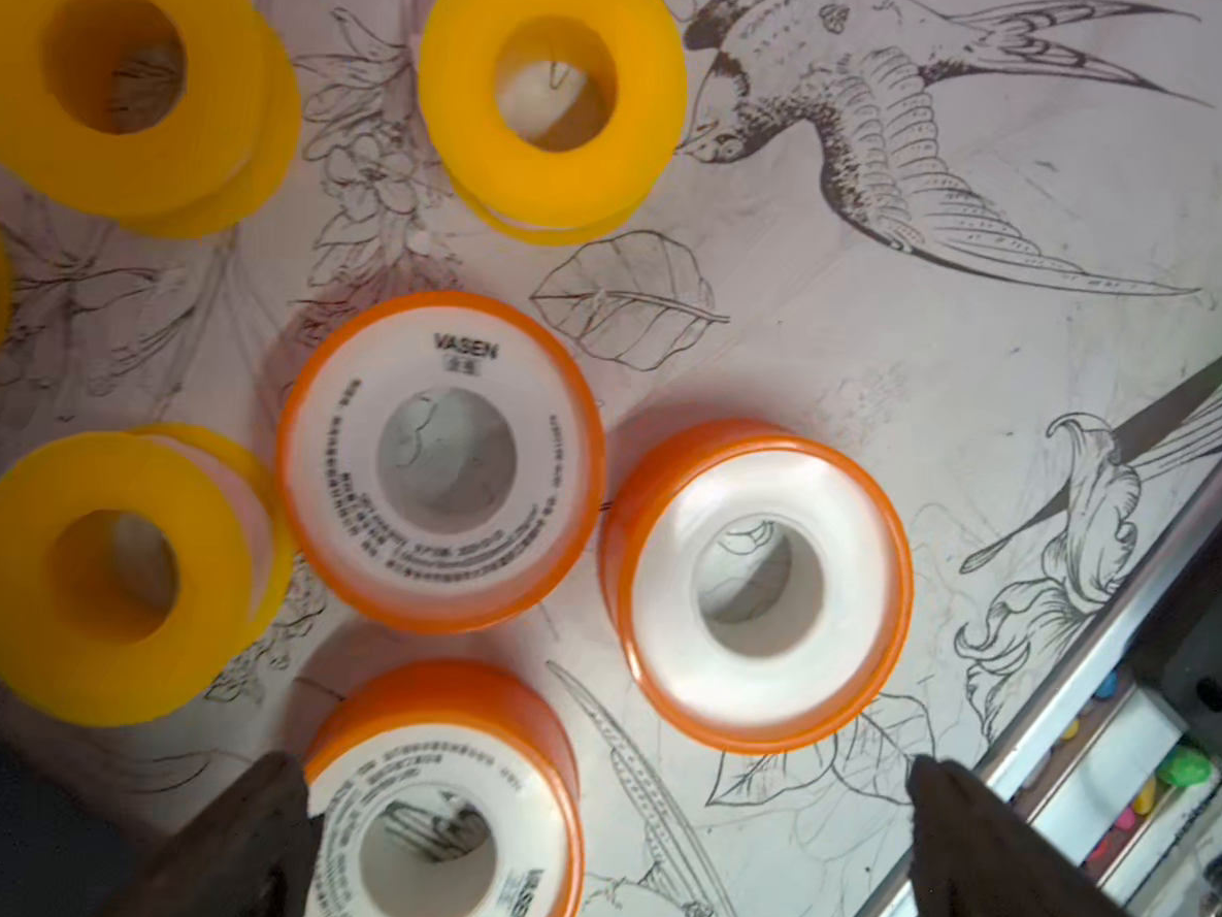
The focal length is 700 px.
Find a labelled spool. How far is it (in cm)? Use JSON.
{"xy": [761, 650], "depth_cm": 16.7}
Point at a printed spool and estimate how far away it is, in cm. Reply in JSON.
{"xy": [437, 434], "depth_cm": 17.4}
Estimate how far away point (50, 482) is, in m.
0.14
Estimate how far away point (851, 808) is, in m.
0.19
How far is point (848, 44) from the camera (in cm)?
17.9
